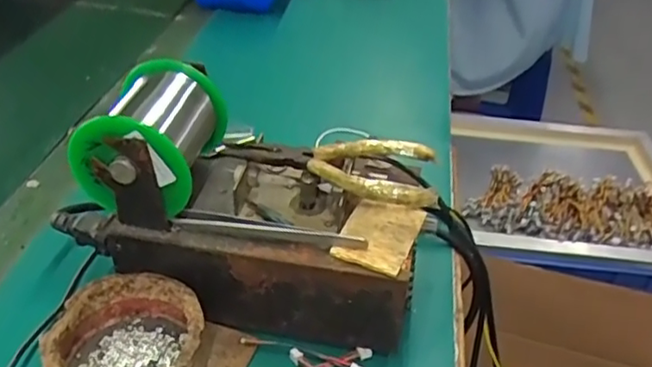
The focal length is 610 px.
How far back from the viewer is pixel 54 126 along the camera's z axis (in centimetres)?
57.1

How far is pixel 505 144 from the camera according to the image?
1353 millimetres

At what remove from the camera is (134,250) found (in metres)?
0.363

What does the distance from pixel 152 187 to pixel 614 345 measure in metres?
0.936

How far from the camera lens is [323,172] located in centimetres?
36.0

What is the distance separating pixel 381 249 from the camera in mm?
351

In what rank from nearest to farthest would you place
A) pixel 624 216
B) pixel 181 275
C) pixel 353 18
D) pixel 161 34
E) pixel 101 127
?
pixel 101 127
pixel 181 275
pixel 161 34
pixel 353 18
pixel 624 216

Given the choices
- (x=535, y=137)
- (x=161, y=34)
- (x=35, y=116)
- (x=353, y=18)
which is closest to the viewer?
(x=35, y=116)

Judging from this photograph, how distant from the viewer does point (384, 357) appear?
1.234 ft

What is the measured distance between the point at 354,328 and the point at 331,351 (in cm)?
2.9

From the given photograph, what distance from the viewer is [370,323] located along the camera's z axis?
36.1 cm

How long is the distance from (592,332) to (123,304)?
880mm

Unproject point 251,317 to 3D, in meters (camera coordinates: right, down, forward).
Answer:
(-0.046, 0.083, 0.380)

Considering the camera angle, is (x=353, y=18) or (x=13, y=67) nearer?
(x=13, y=67)

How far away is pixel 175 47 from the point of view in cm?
72.3

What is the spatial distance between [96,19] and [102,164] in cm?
45.8

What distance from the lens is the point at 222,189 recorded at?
1.297 ft

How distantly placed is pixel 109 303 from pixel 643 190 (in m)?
1.098

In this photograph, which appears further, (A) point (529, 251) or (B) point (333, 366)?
(A) point (529, 251)

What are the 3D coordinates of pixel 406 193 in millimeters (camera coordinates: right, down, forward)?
(45, 6, 344)

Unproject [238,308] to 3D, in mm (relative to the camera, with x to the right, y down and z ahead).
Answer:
(-54, 77, 377)

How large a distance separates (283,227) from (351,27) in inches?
27.30

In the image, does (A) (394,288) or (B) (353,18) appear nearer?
(A) (394,288)
